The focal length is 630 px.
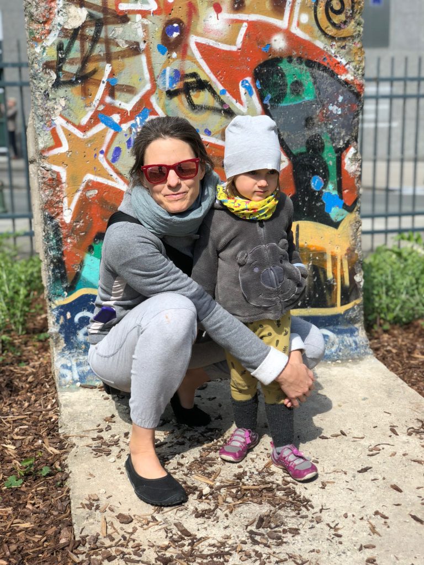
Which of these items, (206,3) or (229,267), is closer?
(229,267)

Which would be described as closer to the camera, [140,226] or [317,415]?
[140,226]

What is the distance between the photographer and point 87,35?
3.17 meters

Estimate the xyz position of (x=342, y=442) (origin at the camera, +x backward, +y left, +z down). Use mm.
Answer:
(-2873, -593, 726)

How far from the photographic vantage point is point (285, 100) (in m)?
3.47

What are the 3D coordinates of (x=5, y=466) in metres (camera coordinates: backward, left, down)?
(-2.84, 0.93, 0.83)

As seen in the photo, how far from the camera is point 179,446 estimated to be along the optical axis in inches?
112

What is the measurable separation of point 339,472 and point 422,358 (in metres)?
1.63

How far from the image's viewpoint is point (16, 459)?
9.48 feet

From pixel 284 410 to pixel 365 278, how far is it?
233 centimetres

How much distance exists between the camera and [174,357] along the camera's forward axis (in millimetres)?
2396

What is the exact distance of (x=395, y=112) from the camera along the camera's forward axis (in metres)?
17.3

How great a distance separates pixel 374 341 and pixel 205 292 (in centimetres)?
208

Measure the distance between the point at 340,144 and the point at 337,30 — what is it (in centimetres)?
62

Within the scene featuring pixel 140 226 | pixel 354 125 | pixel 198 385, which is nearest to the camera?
pixel 140 226

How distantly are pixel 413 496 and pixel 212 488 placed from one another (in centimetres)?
79

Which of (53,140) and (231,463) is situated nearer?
(231,463)

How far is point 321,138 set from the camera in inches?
140

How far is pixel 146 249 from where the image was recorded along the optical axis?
2.48m

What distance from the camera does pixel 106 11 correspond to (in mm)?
3174

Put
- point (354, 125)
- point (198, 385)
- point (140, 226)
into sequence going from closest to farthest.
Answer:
point (140, 226) < point (198, 385) < point (354, 125)

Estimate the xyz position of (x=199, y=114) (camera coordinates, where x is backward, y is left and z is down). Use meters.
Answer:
(-3.38, 0.07, -0.90)

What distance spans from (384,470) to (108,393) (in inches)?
52.6
